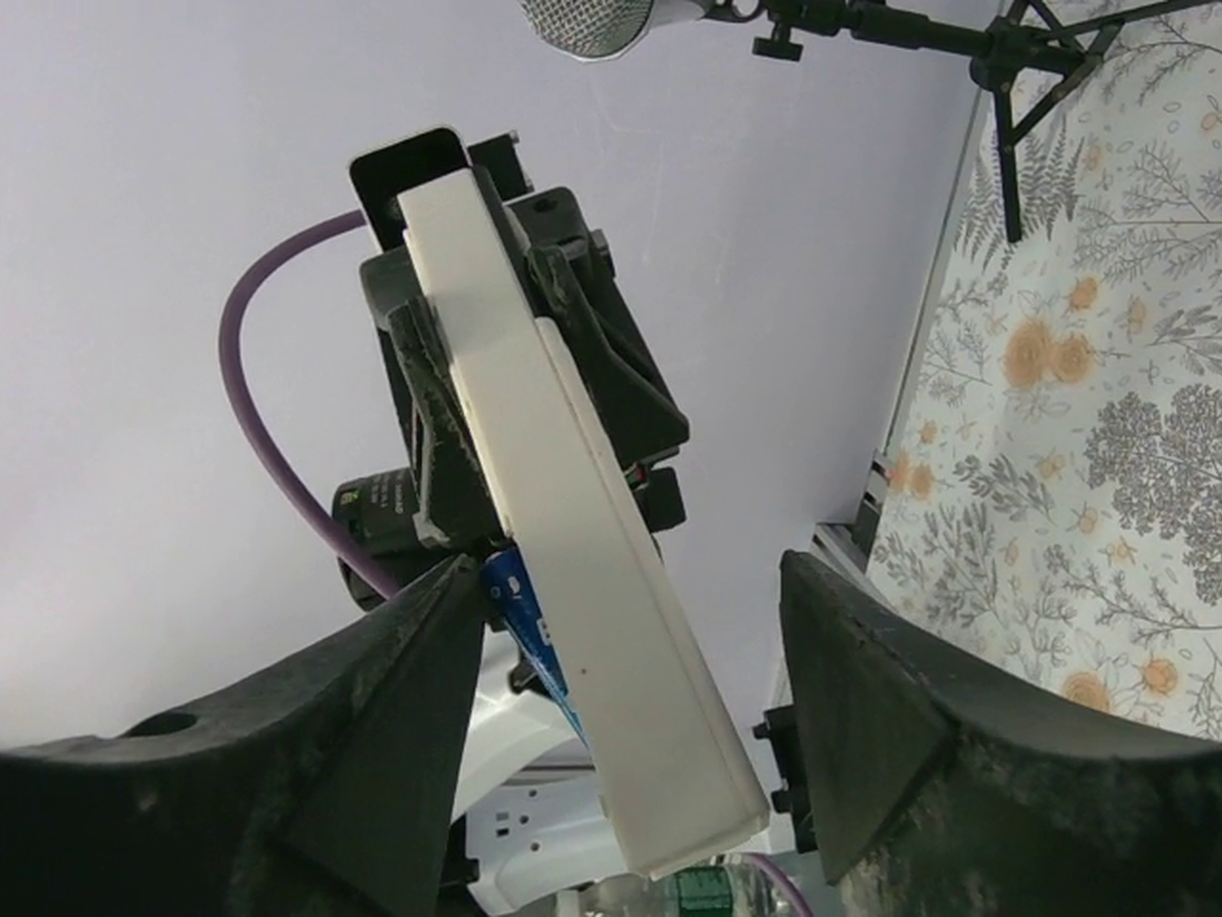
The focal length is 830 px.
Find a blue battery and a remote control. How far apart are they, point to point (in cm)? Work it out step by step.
Blue battery: pixel (520, 616), depth ≈ 14.9 cm
Remote control: pixel (560, 526), depth ≈ 14.1 cm
Difference in the image plane ≈ 1.9 cm
Depth difference = 14.9 - 14.1 = 0.8 cm
Straight-line distance = sqrt(difference in the image plane^2 + depth difference^2) = sqrt(1.9^2 + 0.8^2) = 2.1 cm
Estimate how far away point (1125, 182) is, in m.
0.462
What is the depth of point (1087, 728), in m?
0.069
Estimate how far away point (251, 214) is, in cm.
61.7
